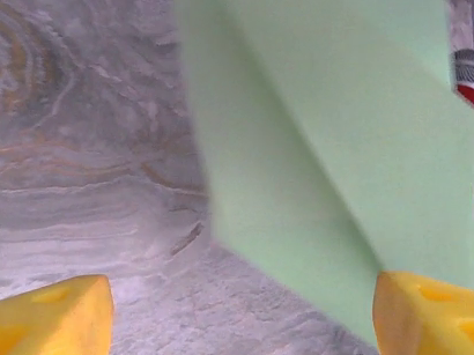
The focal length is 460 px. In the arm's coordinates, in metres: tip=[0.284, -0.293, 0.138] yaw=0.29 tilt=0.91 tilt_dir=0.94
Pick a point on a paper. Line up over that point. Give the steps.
Paper: at (335, 132)
Where the gripper would land: (18, 227)
Error right in the image ≈ 0.067 m
Error up in the image ≈ 0.036 m
Image right, in the arm's axes = (cos(yaw), sin(yaw)) = (cos(0.29), sin(0.29)) = (0.958, 0.286)
Image up, in the arm's axes = (-sin(yaw), cos(yaw)) = (-0.286, 0.958)
Move = error right × image right + error up × image up = 0.067 × (0.958, 0.286) + 0.036 × (-0.286, 0.958) = (0.054, 0.054) m
Goal = tip + move = (0.284, -0.293) + (0.054, 0.054) = (0.338, -0.239) m
Distance to move = √(0.054² + 0.054²) = 0.076 m
Lined up before moving (within 0.02 m)? 0.076 ≥ 0.02, so no
